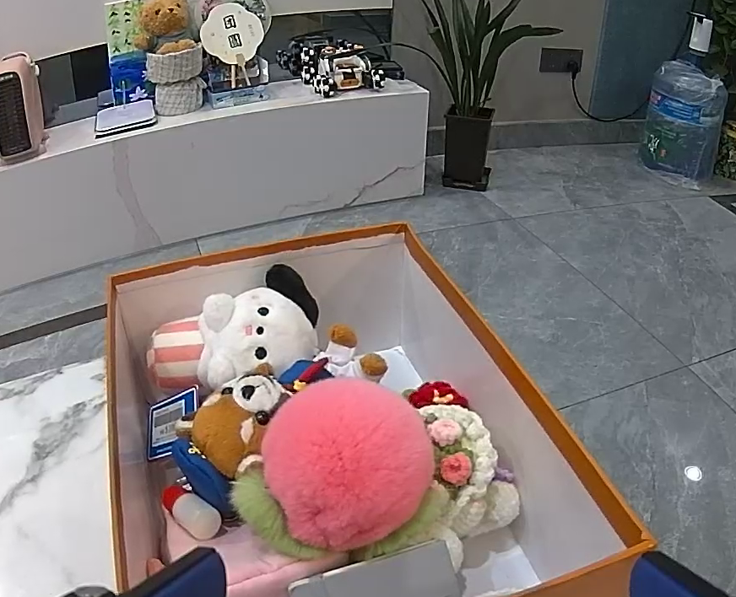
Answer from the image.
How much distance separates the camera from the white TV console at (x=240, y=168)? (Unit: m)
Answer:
1.488 m
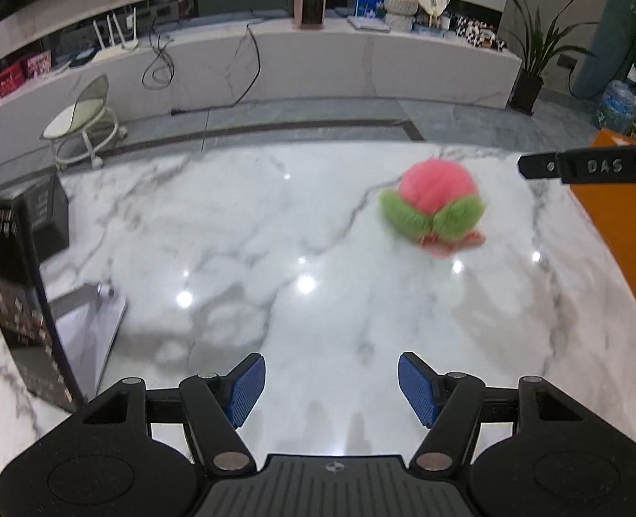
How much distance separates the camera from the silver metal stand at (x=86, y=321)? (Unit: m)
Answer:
0.254 m
